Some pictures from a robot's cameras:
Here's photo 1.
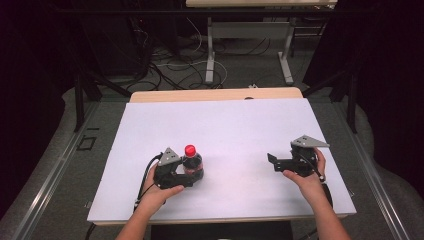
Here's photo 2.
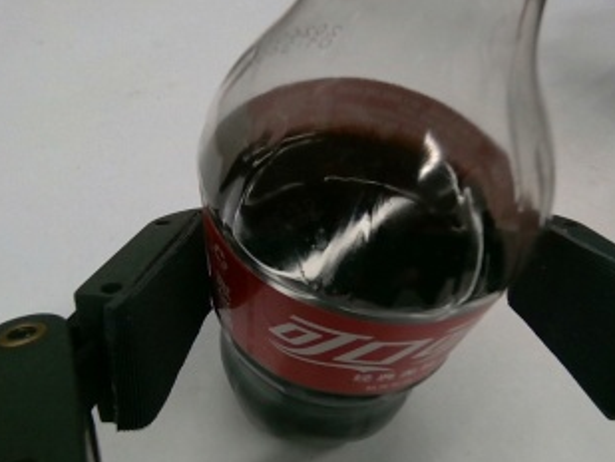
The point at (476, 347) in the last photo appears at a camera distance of seventeen centimetres.
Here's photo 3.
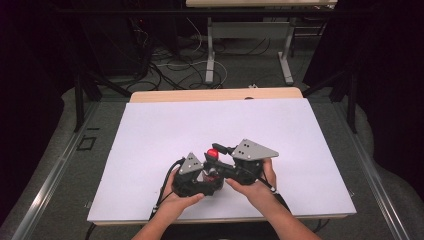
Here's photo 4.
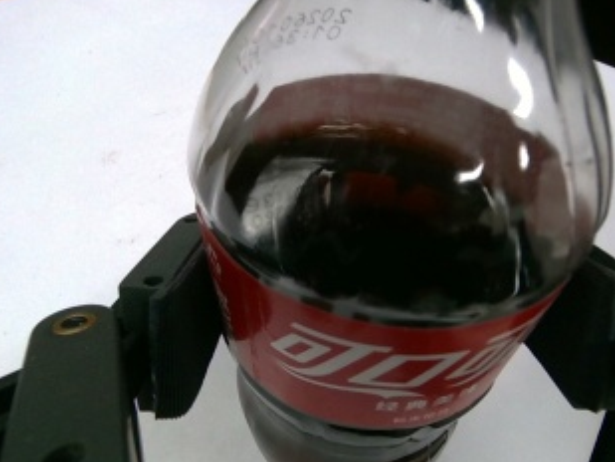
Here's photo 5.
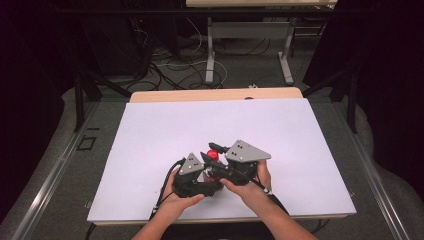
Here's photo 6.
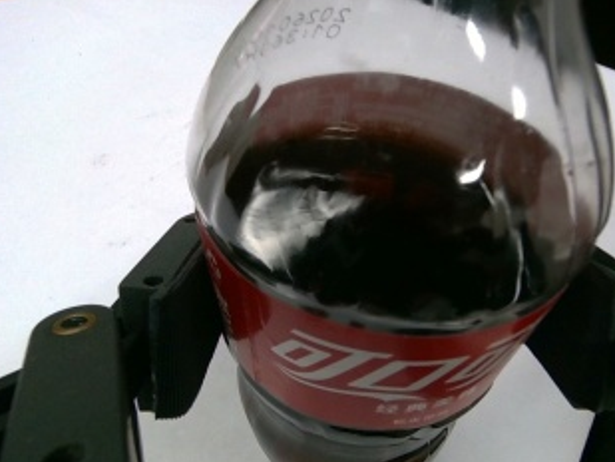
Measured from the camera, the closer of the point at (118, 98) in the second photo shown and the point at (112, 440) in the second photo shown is the point at (112, 440) in the second photo shown.
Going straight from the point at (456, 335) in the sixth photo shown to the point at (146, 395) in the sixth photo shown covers six centimetres.
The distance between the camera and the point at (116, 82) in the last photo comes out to thirty centimetres.
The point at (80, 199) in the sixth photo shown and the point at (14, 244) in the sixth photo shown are four centimetres apart.
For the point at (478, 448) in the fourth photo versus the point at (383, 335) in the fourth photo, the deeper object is the point at (478, 448) in the fourth photo.
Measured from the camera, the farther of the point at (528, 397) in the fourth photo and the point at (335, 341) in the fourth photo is the point at (528, 397) in the fourth photo.
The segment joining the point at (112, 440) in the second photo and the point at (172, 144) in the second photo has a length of fourteen centimetres.
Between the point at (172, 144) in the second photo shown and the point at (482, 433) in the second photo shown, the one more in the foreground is the point at (482, 433) in the second photo shown.
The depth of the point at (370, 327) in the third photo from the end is six centimetres.
